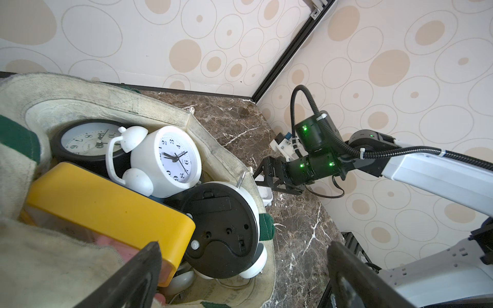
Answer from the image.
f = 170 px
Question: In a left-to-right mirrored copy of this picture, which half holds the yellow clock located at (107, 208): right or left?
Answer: Right.

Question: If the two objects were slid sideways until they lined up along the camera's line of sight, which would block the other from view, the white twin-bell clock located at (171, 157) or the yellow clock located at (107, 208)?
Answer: The yellow clock.

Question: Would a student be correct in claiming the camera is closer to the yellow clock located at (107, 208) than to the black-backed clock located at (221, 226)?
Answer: Yes.

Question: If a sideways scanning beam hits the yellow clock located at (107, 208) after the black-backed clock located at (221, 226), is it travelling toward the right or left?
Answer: Left.

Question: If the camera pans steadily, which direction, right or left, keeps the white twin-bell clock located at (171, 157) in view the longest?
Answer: Left.

